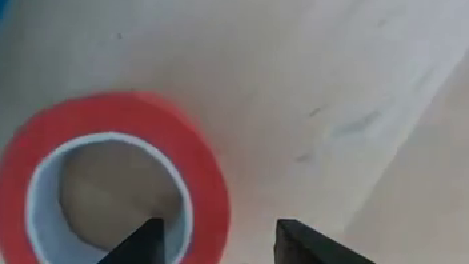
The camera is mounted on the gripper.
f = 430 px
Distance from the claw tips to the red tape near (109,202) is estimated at 4 cm.
